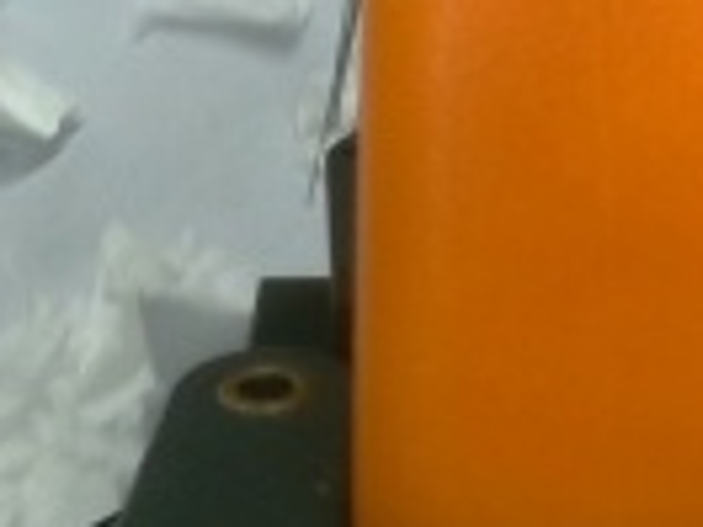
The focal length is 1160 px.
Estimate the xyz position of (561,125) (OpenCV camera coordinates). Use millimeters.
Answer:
(12, -8, 66)

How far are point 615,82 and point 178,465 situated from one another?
0.04 m

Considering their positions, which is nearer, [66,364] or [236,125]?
[66,364]

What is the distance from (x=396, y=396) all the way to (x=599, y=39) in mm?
24

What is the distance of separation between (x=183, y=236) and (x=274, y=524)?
17.7 centimetres

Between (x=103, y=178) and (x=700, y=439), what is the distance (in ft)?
0.68

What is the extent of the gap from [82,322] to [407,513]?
158 mm

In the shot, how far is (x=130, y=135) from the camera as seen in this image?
26.0 cm

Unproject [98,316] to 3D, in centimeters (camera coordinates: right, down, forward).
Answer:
(-4.5, 1.0, 21.2)

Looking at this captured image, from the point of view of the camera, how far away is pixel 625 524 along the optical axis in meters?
0.06

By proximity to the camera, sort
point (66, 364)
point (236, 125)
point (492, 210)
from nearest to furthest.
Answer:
point (492, 210) → point (66, 364) → point (236, 125)

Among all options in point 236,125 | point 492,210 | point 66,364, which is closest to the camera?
point 492,210

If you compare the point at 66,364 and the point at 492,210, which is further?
the point at 66,364

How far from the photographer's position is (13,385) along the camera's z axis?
0.20 meters

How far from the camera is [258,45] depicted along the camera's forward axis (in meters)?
0.28

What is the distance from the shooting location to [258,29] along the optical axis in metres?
0.28

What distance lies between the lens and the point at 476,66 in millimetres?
67

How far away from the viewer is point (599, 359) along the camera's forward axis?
62mm

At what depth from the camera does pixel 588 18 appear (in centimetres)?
6.8

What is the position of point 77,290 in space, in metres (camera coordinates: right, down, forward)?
(-0.054, 0.006, 0.231)

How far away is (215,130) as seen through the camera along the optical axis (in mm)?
262
